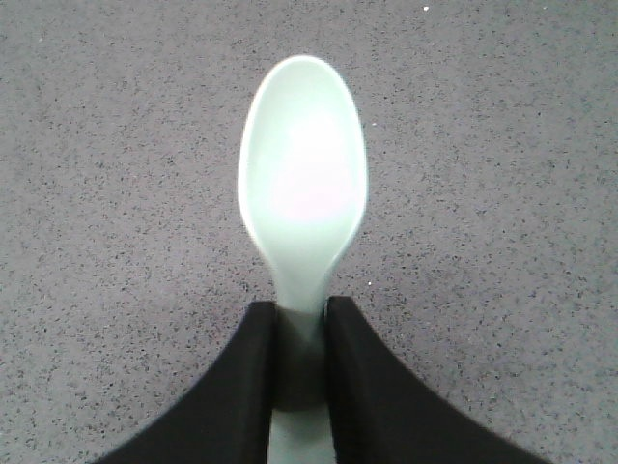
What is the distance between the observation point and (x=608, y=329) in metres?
0.343

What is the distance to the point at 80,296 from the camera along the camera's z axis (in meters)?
0.376

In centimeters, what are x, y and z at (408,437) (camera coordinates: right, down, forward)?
(1.5, 3.1, 6.5)

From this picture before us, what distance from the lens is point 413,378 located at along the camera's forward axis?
0.083 m

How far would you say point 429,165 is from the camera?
1.339ft

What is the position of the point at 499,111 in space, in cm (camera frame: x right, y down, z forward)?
(17.9, -8.7, 42.7)

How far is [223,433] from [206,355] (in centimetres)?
30.2

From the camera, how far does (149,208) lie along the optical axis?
40.5 cm

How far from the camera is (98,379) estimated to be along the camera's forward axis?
0.348 m

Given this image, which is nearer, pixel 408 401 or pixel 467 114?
pixel 408 401

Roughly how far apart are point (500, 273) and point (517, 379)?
7.6 centimetres

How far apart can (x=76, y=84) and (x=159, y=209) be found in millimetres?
167

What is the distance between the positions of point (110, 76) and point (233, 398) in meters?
0.457

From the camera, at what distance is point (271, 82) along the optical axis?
0.116 metres

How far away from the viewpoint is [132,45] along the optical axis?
1.585ft

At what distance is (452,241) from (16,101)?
0.420 metres

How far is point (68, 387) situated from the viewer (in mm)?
348

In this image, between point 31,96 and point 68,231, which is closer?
point 68,231

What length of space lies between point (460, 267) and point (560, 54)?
0.781 ft

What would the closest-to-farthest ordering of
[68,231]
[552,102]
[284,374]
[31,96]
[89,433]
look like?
1. [284,374]
2. [89,433]
3. [68,231]
4. [552,102]
5. [31,96]

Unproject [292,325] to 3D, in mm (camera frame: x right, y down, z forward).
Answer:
(-1, 28, 114)

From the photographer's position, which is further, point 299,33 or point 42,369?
point 299,33

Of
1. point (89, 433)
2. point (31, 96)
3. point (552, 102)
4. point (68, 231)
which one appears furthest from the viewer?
point (31, 96)
